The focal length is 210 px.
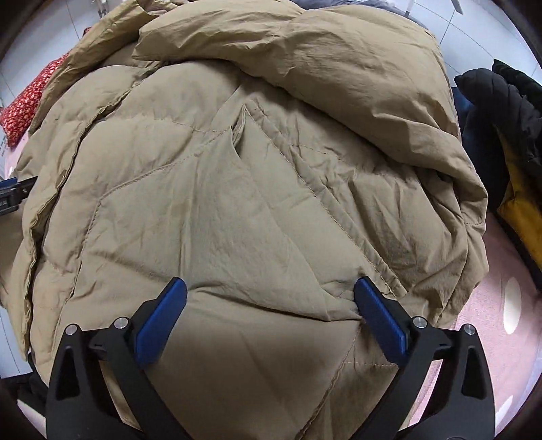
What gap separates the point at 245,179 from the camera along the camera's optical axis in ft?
0.36

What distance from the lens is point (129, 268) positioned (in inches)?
3.76

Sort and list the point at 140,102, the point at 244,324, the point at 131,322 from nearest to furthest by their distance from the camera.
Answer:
the point at 131,322, the point at 244,324, the point at 140,102

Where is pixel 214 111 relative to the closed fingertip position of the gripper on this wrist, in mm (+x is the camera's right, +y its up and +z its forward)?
(-41, 117, 4)

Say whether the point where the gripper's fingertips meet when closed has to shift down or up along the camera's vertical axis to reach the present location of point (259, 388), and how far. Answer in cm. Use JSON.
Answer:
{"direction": "down", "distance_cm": 4.7}

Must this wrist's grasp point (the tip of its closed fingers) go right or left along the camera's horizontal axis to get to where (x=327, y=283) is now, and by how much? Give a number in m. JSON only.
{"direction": "right", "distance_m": 0.028}

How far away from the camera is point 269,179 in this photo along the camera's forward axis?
0.372 feet

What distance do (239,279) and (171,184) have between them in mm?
67

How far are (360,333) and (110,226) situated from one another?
156 mm

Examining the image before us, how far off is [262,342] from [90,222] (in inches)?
5.00

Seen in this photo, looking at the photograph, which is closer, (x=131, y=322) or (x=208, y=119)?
(x=131, y=322)

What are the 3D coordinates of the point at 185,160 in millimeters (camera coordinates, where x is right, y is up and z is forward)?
(-51, 37, 116)

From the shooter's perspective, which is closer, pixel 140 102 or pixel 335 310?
pixel 335 310

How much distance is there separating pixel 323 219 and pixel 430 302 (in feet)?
0.28

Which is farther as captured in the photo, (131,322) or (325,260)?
(325,260)

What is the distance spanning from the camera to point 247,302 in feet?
0.32

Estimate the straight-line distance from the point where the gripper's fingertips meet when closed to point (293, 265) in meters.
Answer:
0.04

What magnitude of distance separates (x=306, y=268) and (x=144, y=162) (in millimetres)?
116

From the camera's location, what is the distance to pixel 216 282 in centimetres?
9.8

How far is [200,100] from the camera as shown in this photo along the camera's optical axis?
13.1cm

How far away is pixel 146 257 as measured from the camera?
0.321 ft

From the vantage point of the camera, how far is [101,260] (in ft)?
0.30

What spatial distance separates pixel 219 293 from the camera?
9.8 cm

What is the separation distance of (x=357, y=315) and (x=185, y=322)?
9.0 cm

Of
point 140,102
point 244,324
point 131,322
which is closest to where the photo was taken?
point 131,322

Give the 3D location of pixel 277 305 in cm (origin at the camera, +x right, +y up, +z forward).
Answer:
(0.4, -4.1, 9.4)

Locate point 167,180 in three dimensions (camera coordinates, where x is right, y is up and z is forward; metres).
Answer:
(-0.060, 0.024, 0.111)
